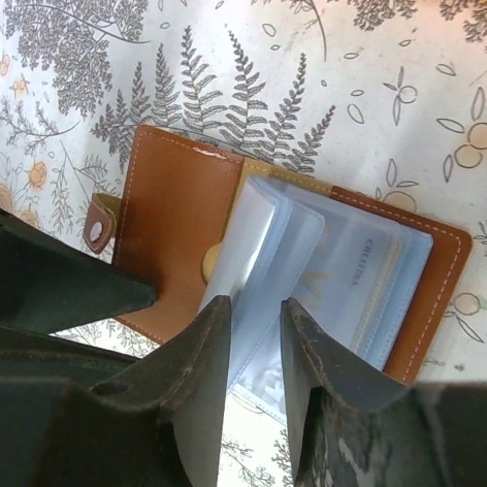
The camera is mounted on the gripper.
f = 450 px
Seen from the wrist camera, the pale credit cards at (354, 278) is offset from the fingertips by 33 mm right.
In the gripper's forward direction, the gap from the tips to the pale credit cards at (354, 278) measures 8 mm.
